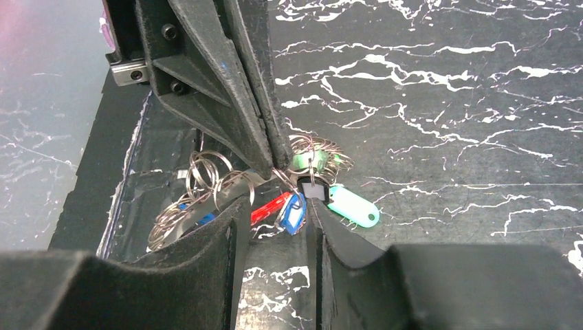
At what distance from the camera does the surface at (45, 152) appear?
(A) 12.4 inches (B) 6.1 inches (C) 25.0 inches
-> A
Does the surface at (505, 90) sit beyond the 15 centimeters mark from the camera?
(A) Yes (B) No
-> A
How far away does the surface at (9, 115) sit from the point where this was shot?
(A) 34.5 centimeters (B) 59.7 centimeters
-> A
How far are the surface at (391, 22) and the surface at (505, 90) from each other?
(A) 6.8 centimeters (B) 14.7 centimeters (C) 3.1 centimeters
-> B
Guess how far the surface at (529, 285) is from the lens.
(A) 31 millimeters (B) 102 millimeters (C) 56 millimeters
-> A
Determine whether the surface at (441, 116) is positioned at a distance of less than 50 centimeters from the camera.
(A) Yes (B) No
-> A
